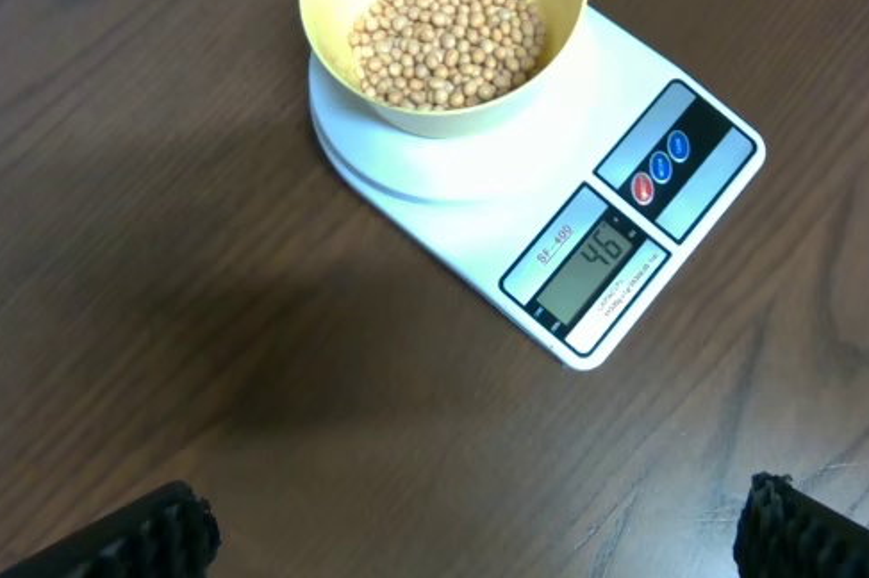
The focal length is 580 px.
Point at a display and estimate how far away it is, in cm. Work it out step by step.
Location: (591, 266)
Endpoints: (552, 313), (618, 233)
Apparent span = sqrt((618 - 552)^2 + (313 - 233)^2) = 104 px
Actual span: about 5.0 cm
Distance from the camera = focal length * actual span / apparent span = 580 * 5.0 / 104 = 27.9 cm
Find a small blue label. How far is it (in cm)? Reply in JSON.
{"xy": [678, 141], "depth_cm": 28.6}
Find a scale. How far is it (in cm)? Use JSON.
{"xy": [564, 206], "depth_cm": 27.9}
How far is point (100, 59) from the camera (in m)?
0.334
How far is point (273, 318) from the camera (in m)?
0.298
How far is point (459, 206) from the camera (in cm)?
27.9
